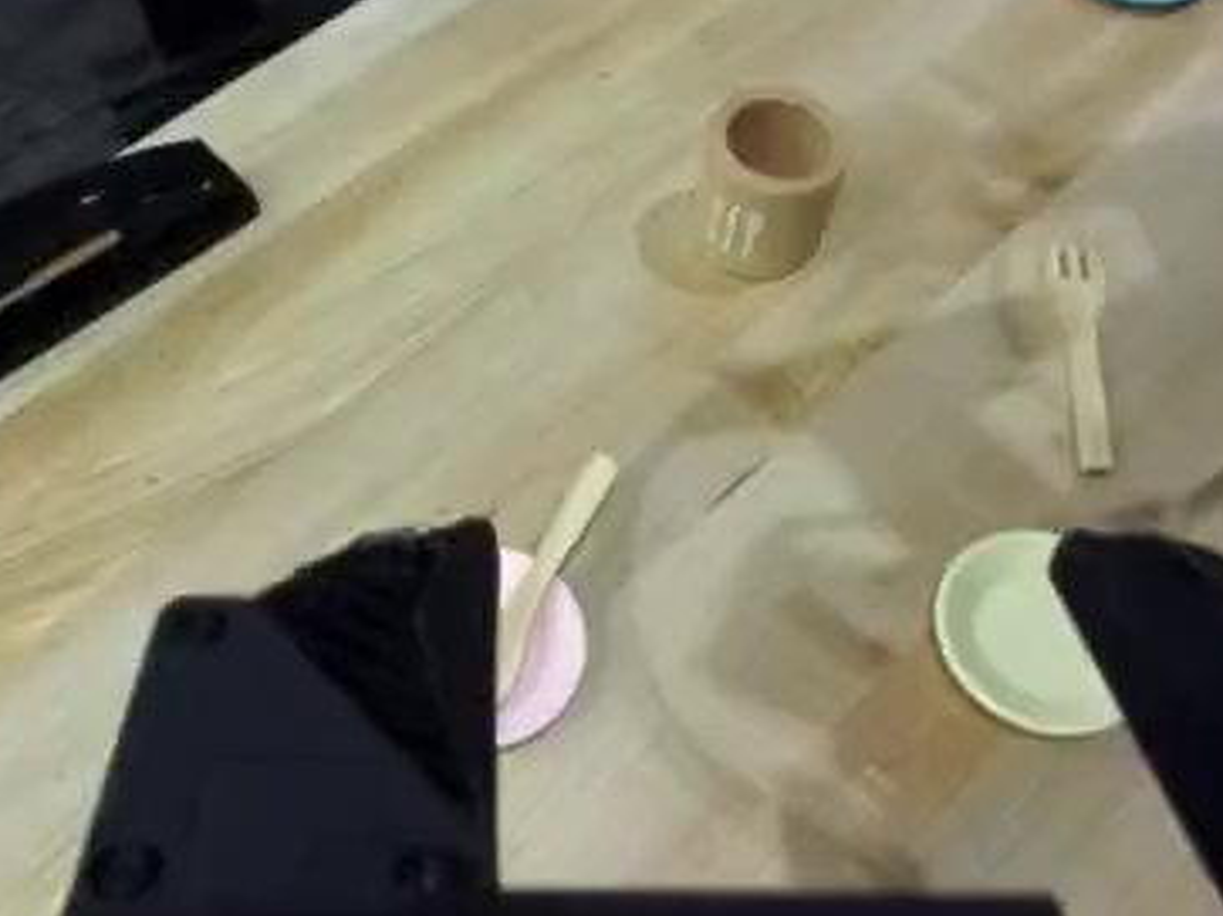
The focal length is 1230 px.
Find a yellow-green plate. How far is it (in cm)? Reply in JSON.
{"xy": [1015, 630], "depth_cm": 46.2}
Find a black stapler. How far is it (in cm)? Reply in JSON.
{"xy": [42, 268], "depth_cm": 50.3}
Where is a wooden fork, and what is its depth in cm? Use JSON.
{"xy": [1082, 356], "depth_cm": 51.7}
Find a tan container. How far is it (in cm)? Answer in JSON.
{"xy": [771, 177], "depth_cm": 53.0}
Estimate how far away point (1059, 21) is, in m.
0.615
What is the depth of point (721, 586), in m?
0.474
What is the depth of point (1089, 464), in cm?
49.2
